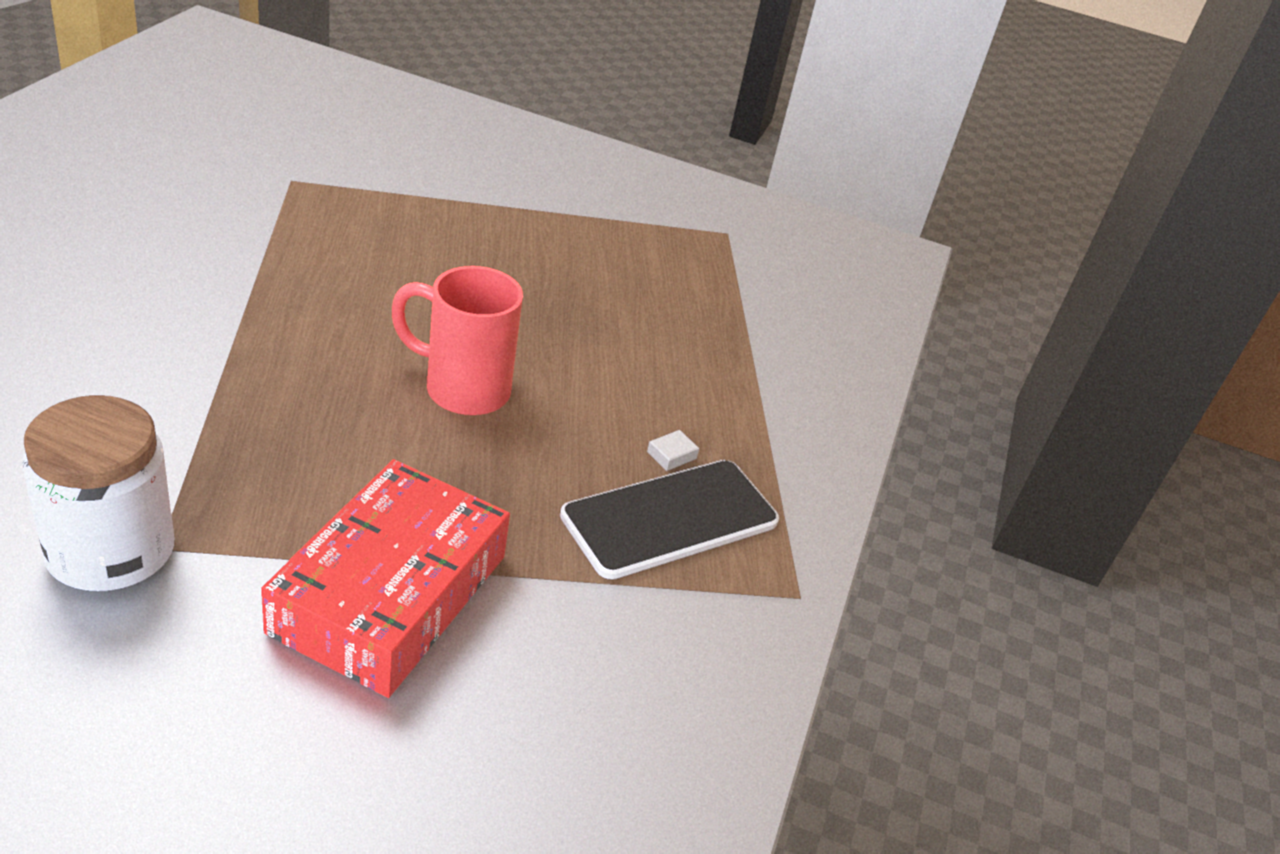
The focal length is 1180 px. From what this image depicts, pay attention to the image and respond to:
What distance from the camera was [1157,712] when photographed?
6.605ft

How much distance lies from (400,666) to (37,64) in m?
2.96

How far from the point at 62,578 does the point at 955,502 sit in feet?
6.21

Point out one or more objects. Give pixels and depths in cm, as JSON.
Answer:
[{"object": "block", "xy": [673, 450], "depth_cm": 91.5}, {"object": "mug", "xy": [467, 339], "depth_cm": 87.9}]

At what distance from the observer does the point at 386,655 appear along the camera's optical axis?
2.264ft

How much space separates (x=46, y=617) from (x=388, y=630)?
0.21 metres

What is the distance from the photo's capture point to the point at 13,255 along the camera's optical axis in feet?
3.23

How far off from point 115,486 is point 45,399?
22.0cm

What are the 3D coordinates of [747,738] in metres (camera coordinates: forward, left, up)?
(0.738, -0.067, -0.194)

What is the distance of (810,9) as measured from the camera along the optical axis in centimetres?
434.4

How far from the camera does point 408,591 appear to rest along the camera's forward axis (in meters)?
0.72

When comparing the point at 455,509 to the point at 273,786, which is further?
the point at 455,509

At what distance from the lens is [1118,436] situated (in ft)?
6.65

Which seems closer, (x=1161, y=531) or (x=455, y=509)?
(x=455, y=509)

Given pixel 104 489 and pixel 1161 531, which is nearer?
pixel 104 489

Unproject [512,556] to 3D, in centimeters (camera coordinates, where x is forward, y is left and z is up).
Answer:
(82.0, 8.8, -9.0)

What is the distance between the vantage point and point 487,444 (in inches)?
35.55

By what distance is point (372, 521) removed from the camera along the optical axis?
0.76 metres
